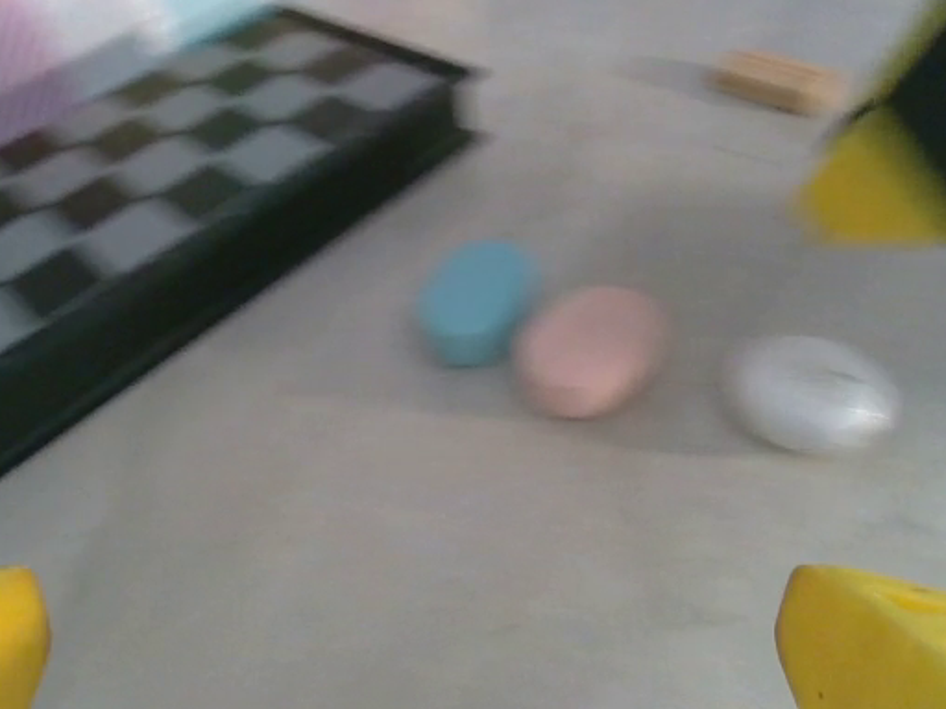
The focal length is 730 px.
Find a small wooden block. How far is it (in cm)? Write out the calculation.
Location: (788, 84)
Endpoints: (720, 66), (843, 99)
Size in the image = sqrt((843 - 720)**2 + (99 - 66)**2) = 127 px
True size ~ 7.1 cm
Depth = focal length * true size / size in the image = 730 * 7.1 / 127 = 40.8 cm
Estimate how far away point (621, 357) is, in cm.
27.2
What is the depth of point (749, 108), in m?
0.411
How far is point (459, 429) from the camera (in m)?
0.285
